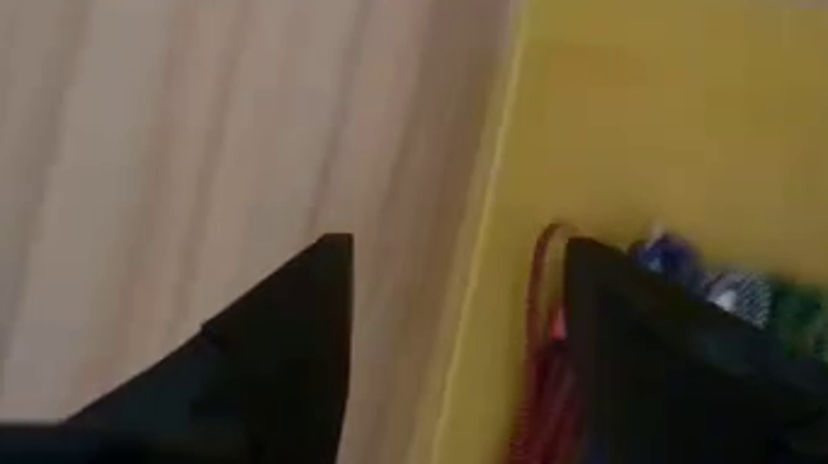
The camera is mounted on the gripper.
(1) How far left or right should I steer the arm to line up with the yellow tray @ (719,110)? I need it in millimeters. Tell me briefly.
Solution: Probably 98 mm right.
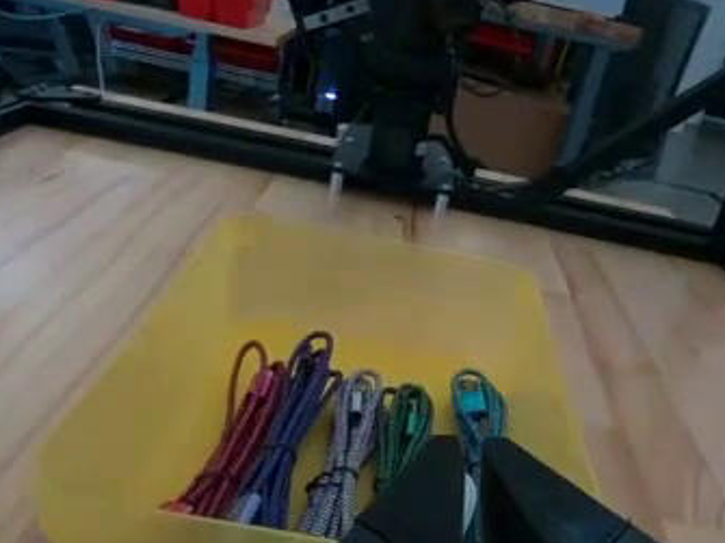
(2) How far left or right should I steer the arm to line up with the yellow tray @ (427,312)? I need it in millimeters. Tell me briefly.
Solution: Probably 5 mm left.
